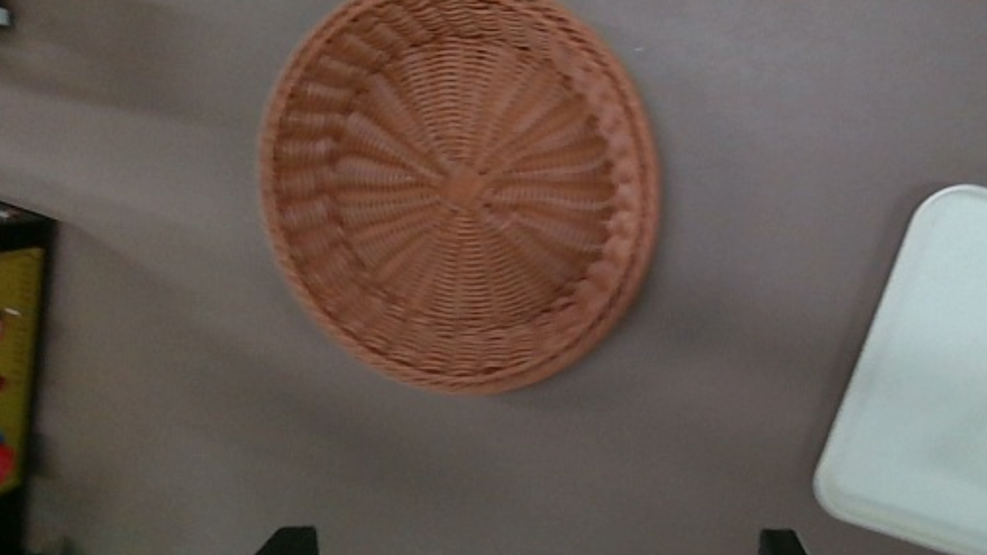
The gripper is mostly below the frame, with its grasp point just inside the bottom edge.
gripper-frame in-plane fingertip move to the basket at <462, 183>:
left 8.9cm / up 7.1cm
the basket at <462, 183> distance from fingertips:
43.5cm
